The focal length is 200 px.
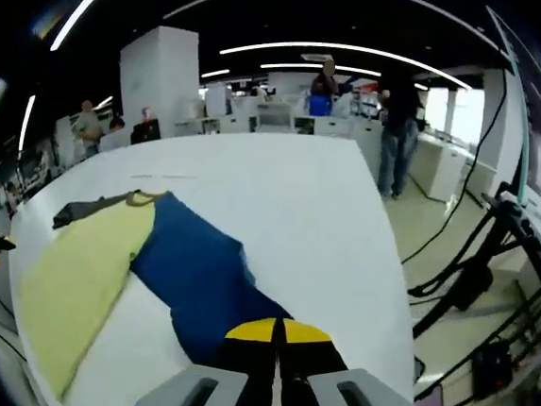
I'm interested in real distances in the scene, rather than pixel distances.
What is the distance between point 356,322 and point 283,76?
7091 mm

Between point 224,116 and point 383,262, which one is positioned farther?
point 224,116

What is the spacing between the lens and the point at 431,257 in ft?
3.847

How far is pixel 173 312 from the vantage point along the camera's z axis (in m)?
0.165

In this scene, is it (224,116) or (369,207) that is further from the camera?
(224,116)

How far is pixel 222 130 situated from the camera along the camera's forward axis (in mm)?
2344

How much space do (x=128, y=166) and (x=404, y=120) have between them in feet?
6.841

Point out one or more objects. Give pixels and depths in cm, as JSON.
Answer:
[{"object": "blue sleeve", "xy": [199, 277], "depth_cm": 20.9}]

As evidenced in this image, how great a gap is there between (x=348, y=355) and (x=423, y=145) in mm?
2849

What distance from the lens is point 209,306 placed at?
175mm

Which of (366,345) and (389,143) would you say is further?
(389,143)

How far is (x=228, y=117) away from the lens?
2.277m

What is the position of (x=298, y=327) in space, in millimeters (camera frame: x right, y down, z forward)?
(14, 62, 86)

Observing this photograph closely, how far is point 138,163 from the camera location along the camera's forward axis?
2.280ft

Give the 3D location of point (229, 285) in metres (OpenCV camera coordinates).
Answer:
(-0.044, 0.088, 0.199)

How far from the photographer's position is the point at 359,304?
17.3cm

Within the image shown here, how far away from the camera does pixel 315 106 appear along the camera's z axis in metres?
2.126

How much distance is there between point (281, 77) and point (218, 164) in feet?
21.766
